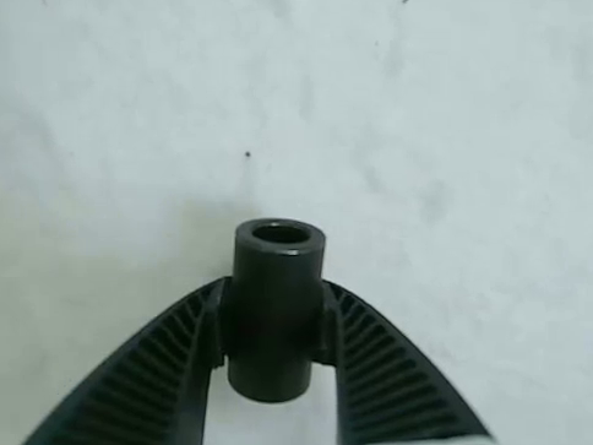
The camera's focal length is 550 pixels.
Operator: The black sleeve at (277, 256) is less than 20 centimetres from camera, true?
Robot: Yes.
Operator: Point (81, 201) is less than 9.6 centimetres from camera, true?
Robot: No.
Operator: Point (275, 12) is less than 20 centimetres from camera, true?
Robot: Yes.
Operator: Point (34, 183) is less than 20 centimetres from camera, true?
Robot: Yes.
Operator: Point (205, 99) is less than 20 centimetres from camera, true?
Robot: Yes.
